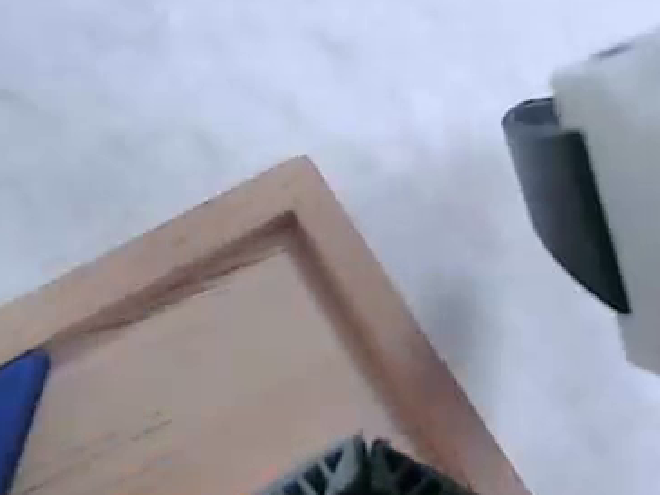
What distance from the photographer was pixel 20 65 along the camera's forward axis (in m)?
0.179

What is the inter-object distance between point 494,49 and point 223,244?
7.7 cm

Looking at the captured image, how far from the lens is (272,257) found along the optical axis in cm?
16.6

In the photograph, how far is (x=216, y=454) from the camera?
153 mm

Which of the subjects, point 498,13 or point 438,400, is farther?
point 498,13

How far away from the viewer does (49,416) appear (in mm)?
154

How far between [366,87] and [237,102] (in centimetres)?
2.8

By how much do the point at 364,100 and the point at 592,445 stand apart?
0.289 feet

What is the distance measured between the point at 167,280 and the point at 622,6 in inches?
4.82

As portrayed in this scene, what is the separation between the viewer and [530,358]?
165 millimetres

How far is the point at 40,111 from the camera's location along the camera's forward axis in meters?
0.176

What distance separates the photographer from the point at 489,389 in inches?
6.42

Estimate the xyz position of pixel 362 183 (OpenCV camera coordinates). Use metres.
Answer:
(0.007, -0.014, 0.175)

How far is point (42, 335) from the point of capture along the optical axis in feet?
0.512

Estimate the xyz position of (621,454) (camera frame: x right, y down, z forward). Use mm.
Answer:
(60, 42, 160)

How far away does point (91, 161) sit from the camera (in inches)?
6.80

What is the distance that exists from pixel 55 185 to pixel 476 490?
10.3 cm

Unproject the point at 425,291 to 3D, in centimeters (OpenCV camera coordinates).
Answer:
(2.0, 0.9, 16.8)

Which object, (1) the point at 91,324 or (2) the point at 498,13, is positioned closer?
(1) the point at 91,324

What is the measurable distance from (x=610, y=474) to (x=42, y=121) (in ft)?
0.444
